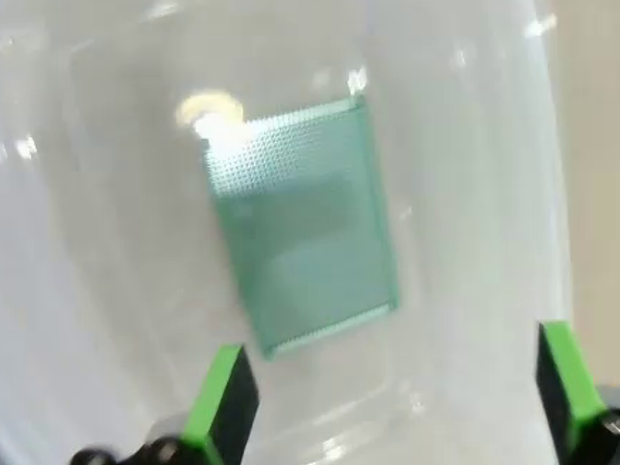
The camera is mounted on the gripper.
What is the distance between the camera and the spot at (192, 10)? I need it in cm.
The spot at (192, 10) sits about 21.1 cm away.
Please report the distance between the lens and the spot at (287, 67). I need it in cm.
I'd estimate 23.6 cm.
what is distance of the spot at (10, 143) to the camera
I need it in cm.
I'd estimate 19.5 cm.
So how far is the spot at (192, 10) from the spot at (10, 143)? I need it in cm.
9.9 cm or so.
